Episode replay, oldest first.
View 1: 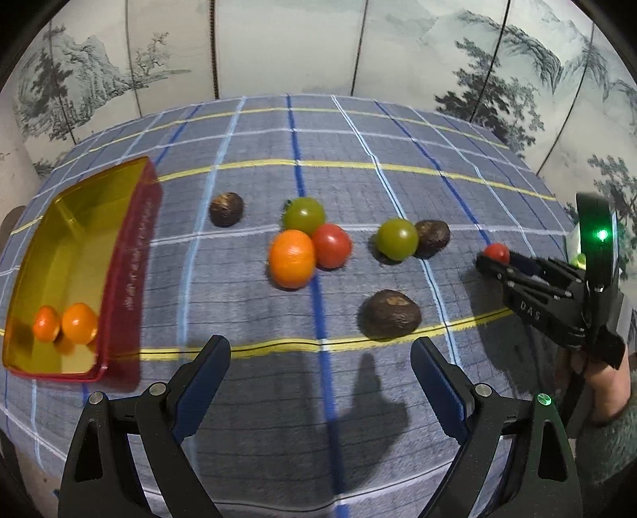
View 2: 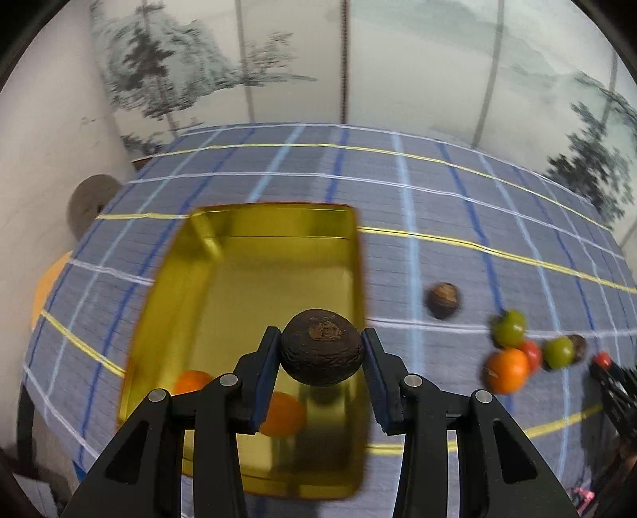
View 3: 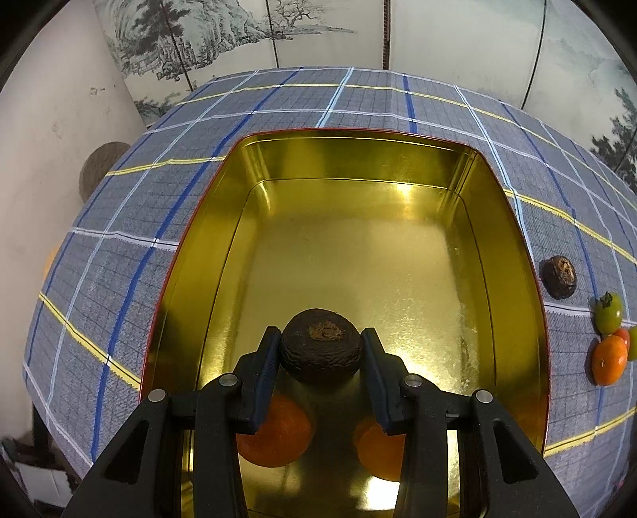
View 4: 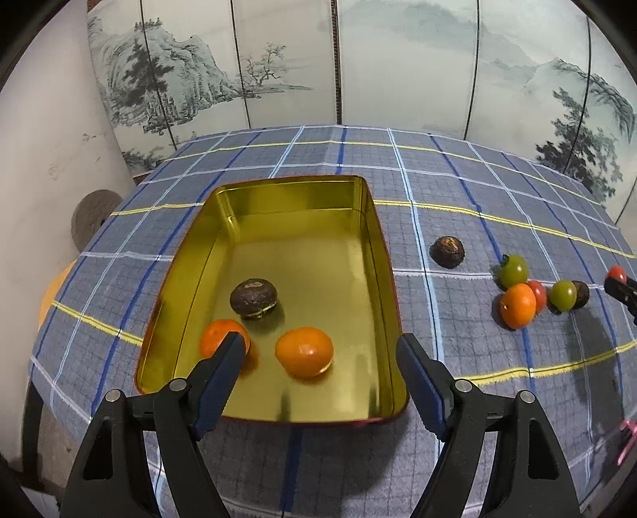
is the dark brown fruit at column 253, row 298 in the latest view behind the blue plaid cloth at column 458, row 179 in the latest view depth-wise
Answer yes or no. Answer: No
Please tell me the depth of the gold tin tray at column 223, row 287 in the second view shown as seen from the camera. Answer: Estimated at 0.233 m.
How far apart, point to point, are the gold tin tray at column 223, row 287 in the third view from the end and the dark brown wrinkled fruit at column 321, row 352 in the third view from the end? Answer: Around 0.167 m.
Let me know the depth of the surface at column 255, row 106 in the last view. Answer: 0.914 m, roughly.
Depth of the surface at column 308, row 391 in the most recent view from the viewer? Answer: 0.163 m from the camera.
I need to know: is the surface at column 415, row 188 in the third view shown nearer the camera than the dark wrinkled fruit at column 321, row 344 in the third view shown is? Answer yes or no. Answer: No
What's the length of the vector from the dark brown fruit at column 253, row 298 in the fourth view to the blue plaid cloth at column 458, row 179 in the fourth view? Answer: About 0.372 m apart.
